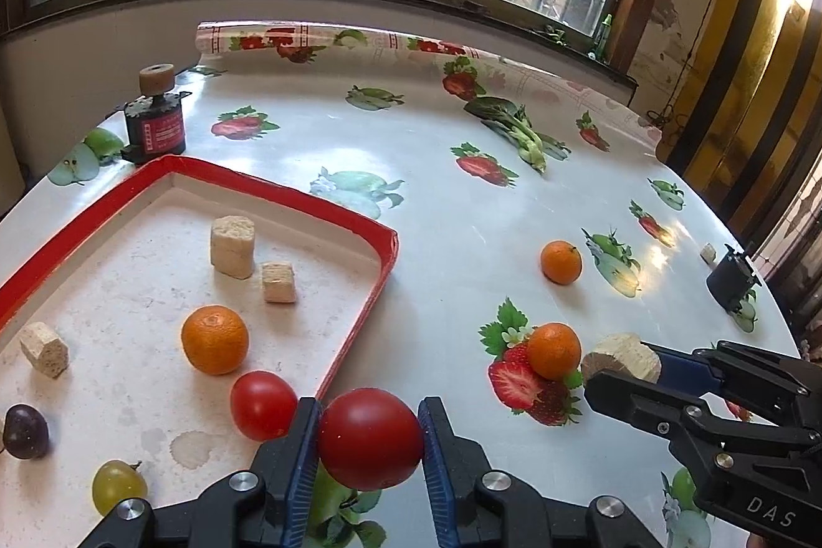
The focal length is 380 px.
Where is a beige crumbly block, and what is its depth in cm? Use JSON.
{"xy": [233, 233], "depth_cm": 21.2}
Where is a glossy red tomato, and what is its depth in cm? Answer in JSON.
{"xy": [368, 433], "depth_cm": 10.3}
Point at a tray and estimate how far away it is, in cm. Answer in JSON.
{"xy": [119, 281], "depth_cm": 21.3}
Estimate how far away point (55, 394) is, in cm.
15.7
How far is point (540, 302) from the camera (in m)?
0.268
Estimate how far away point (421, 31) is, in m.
1.027
